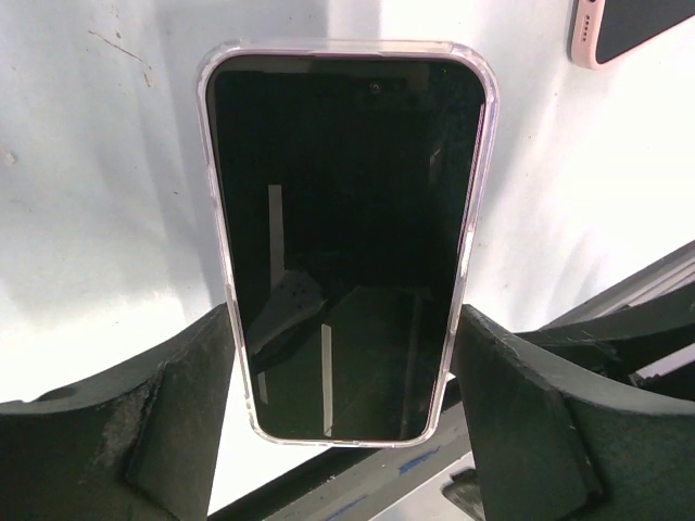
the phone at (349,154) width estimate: 2.9 in
